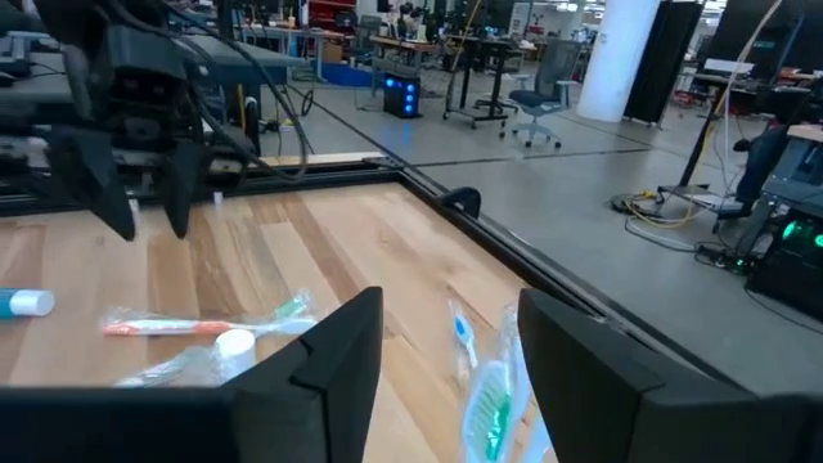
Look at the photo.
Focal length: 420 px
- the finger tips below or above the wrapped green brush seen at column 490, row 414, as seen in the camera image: Above.
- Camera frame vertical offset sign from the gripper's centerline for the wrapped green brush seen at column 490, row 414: Down.
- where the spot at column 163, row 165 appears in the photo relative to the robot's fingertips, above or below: Above.
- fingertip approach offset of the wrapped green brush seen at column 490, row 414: 8 mm.
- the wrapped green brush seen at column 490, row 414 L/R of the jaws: Right.
